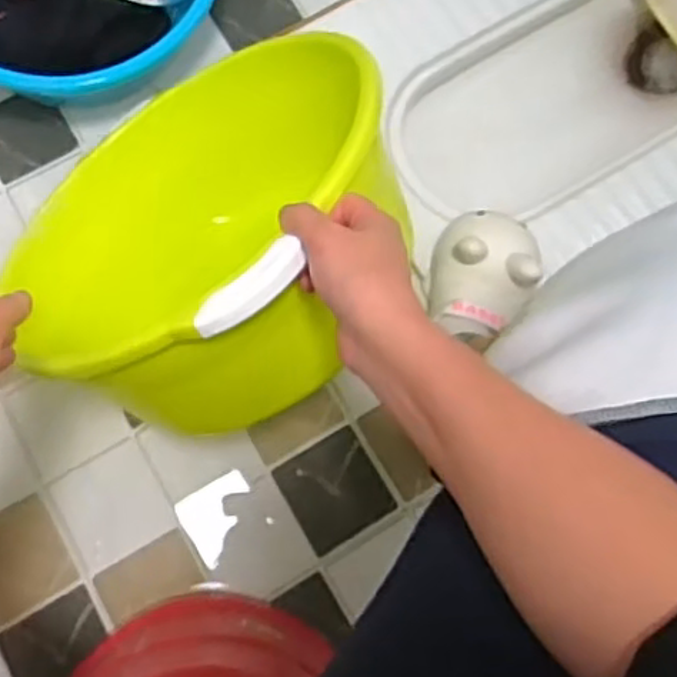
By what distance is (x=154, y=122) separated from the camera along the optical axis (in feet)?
2.562

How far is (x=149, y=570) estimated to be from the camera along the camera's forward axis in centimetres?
84.5

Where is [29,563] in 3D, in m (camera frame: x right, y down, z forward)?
(-0.300, 0.213, 0.821)

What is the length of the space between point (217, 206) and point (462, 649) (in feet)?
1.665

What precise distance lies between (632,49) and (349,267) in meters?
0.851

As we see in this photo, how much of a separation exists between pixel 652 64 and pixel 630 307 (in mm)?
854

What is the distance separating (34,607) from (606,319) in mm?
619

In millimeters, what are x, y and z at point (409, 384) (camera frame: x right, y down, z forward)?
(34, 22, 449)

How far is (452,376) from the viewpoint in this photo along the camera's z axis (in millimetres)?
433

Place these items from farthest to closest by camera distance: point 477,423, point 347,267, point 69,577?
point 69,577 → point 347,267 → point 477,423

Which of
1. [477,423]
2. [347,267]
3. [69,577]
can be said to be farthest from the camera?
[69,577]

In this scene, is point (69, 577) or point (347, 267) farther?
point (69, 577)

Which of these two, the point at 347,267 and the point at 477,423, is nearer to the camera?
the point at 477,423

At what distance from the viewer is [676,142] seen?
1007mm

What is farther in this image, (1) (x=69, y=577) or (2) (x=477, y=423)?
(1) (x=69, y=577)

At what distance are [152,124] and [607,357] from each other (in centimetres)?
50.8

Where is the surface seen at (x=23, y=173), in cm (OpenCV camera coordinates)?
(-34.7, -18.2, 89.0)

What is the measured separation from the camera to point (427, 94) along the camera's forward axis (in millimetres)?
993

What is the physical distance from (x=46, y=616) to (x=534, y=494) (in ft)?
1.922

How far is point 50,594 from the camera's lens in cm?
82.1

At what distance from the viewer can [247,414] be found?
2.052ft

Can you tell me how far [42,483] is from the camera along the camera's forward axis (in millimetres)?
833

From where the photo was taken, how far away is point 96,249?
32.85 inches
